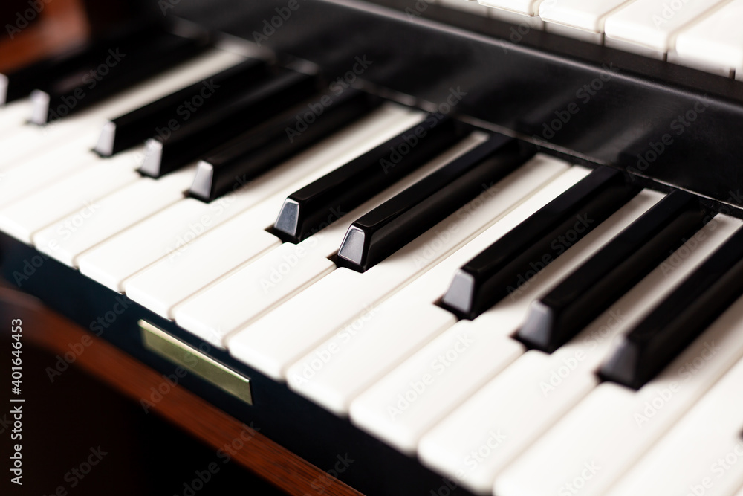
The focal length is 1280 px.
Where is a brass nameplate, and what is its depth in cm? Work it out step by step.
Pixel: (195, 362)
Opposite edges: (140, 328), (251, 395)
Size in the image = √((251 - 140)² + (395 - 328)²) = 130 px
Actual size ≈ 4.1 cm
Depth = focal length · actual size / size in the image = 1280 · 4.1 / 130 = 40.4 cm
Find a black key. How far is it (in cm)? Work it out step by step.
Pixel: (536, 243)
Opposite edges: (447, 308), (623, 176)
Size in the image = √((623 - 447)² + (308 - 176)²) = 220 px
Actual size ≈ 6.6 cm
Depth = focal length · actual size / size in the image = 1280 · 6.6 / 220 = 38.4 cm
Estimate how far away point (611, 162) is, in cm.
41.9
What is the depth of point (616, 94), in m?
0.402
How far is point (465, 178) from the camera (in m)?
0.423
